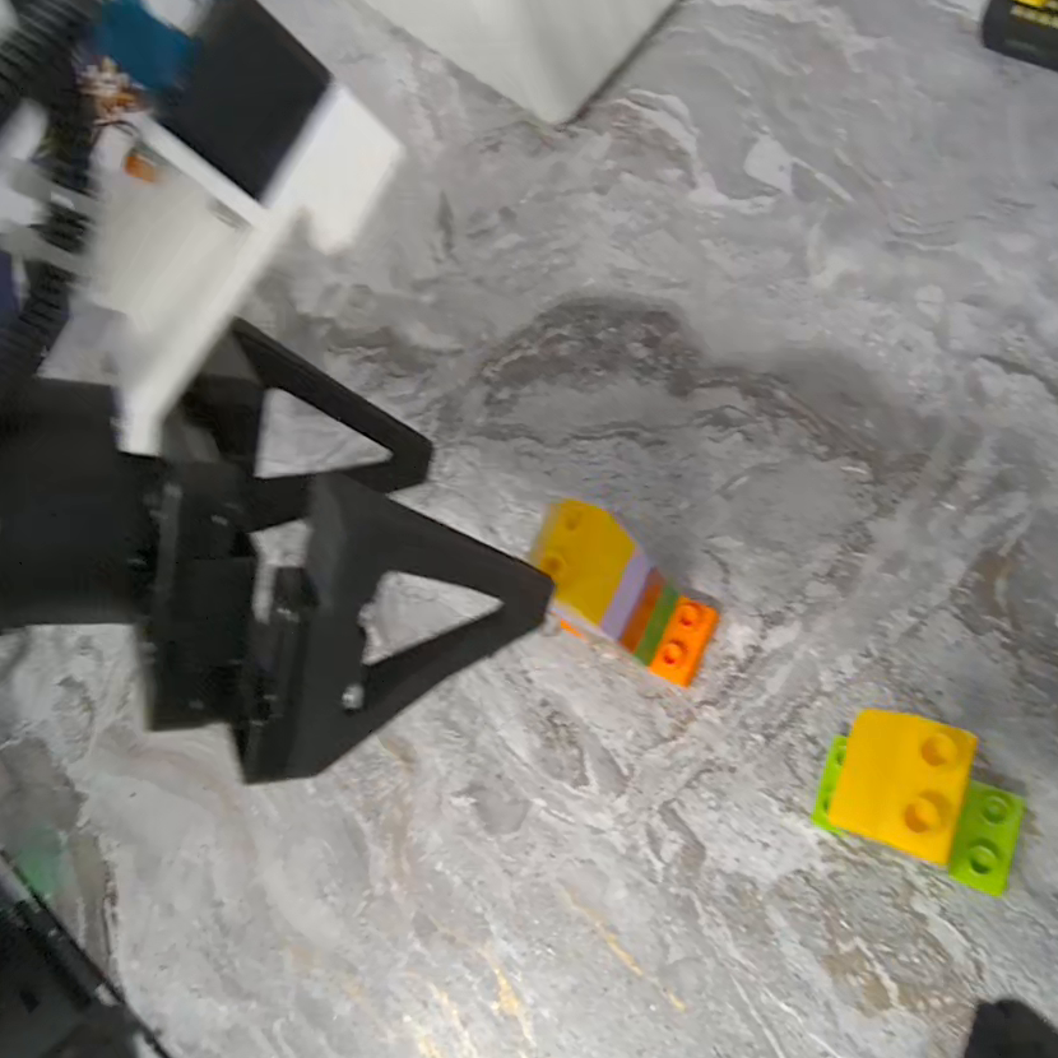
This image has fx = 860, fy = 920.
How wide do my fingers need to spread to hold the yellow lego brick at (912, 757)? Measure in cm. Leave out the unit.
3.2
